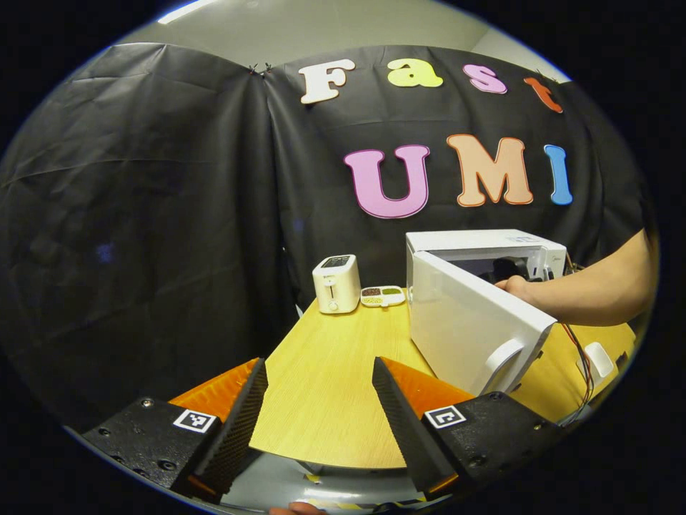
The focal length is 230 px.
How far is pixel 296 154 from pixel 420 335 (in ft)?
2.88

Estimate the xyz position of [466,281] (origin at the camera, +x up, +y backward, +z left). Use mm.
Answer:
(-35, -276, -168)

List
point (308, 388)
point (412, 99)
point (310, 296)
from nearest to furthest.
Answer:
1. point (308, 388)
2. point (412, 99)
3. point (310, 296)

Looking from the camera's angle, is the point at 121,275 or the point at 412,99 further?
the point at 412,99

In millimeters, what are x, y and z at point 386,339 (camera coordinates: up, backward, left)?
(-229, -530, -112)

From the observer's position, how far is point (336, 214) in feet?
2.95

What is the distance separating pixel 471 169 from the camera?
2.298 feet

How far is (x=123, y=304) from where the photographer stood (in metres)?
0.36

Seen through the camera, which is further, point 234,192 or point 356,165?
point 356,165

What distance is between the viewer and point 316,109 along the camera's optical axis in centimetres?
78.8

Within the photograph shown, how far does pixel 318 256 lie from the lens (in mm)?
956

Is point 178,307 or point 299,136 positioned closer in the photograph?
point 178,307

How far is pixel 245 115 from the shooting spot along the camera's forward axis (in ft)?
2.40

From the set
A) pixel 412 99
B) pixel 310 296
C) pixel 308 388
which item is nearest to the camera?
pixel 308 388

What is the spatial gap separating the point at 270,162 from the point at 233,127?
0.24m

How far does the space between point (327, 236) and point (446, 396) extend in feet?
2.85

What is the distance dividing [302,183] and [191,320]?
0.72m

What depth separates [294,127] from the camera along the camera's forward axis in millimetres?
832

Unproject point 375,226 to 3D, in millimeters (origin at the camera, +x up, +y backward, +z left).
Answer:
(138, -881, -129)

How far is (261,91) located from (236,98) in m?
0.20

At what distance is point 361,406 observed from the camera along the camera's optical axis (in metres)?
0.31

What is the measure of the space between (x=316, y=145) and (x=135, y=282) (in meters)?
0.85

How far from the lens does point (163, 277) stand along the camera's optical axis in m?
0.48
